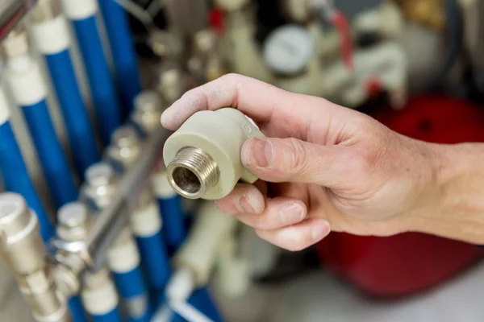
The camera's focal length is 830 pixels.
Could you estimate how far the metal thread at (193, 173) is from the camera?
47 centimeters
